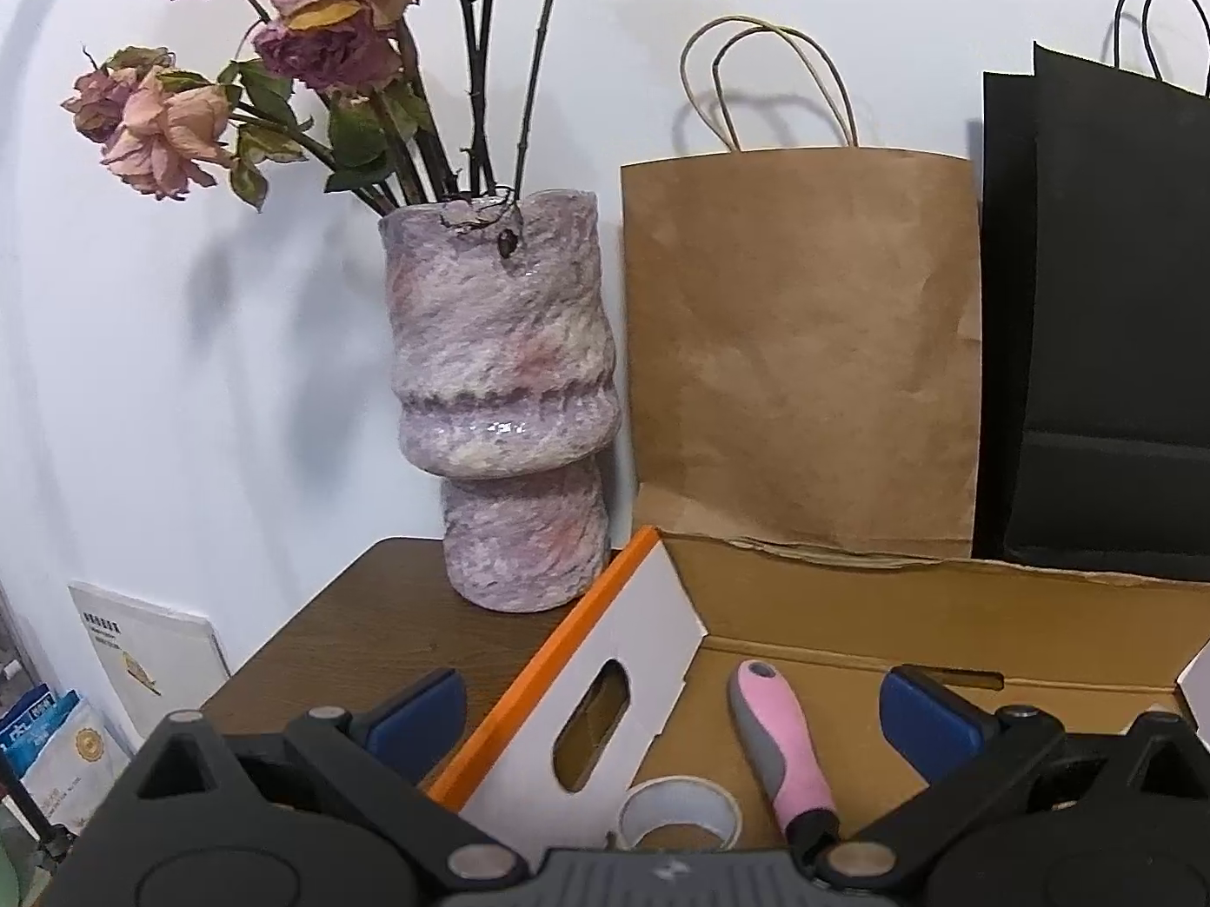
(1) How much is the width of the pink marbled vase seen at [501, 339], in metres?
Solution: 0.120
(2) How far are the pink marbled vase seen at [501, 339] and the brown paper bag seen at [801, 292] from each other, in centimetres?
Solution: 15.4
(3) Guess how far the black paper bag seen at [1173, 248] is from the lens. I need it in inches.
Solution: 9.1
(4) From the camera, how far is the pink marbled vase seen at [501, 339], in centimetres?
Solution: 29.8
